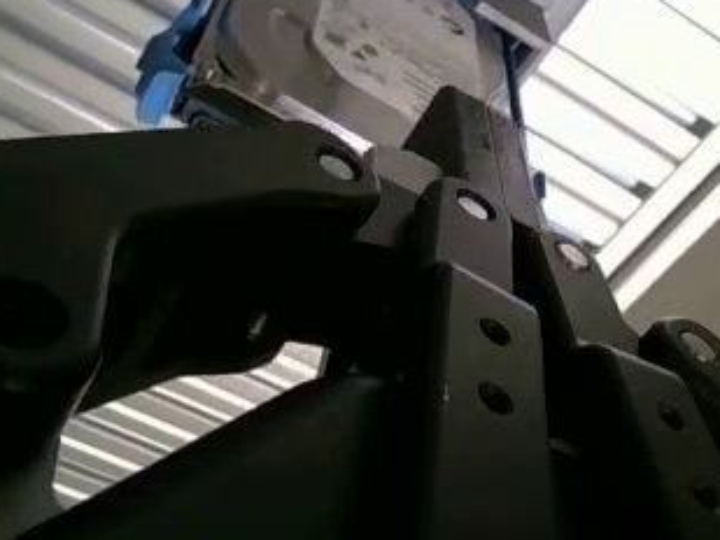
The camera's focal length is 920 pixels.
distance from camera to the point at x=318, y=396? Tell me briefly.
From where the picture was taken, the point at x=318, y=396 is about 8.6 centimeters away.

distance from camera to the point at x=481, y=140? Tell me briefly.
From where the picture was taken, the point at x=481, y=140 is about 14.2 centimeters away.

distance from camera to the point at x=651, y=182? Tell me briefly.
From where the picture was taken, the point at x=651, y=182 is about 41.0 centimeters away.

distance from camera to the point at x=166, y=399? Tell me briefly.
From where the picture was taken, the point at x=166, y=399 is about 50.3 centimeters away.

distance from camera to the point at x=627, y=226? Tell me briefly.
From where the picture was taken, the point at x=627, y=226 is about 42.6 centimeters away.

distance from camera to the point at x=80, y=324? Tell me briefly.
From where the picture was taken, the point at x=80, y=324 is about 7.3 centimeters away.

